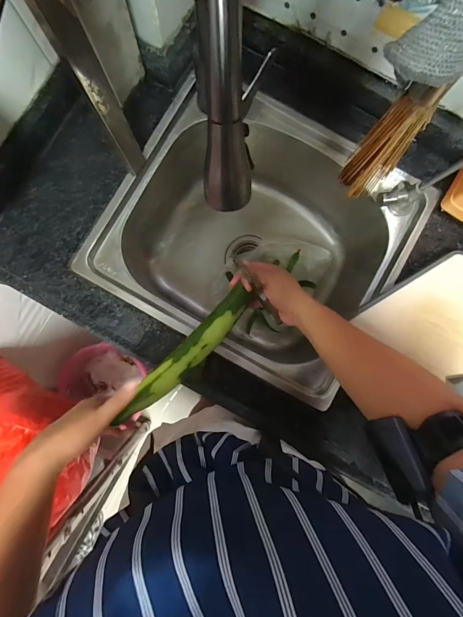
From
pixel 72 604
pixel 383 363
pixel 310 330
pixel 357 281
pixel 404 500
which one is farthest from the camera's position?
pixel 357 281

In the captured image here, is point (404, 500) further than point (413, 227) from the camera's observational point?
No

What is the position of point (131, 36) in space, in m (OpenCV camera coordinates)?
(-0.137, -0.375, 0.423)

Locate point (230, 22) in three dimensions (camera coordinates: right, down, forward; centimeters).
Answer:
(0.0, -17.9, 19.2)

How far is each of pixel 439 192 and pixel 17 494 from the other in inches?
27.18

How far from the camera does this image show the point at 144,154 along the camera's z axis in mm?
490

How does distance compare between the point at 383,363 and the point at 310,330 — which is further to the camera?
the point at 310,330

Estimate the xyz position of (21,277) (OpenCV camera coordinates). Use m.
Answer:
(-0.324, -0.048, 0.474)

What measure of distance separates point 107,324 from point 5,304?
30.6 cm

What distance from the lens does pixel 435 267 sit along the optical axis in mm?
466

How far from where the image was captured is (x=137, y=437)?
3.515ft

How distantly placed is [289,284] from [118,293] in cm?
26.1

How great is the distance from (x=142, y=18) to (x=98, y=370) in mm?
882

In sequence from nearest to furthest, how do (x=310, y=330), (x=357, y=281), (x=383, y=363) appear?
1. (x=383, y=363)
2. (x=310, y=330)
3. (x=357, y=281)

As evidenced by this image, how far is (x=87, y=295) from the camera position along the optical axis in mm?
477

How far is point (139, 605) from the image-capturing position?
164 millimetres

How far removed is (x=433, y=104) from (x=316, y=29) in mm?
296

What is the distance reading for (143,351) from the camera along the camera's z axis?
47.3 centimetres

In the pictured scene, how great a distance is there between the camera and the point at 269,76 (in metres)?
0.508

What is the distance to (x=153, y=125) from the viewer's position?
496mm

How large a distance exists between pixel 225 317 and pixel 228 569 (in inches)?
11.12

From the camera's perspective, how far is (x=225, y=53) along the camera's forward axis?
0.205 metres

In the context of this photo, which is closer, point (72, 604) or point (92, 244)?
point (72, 604)
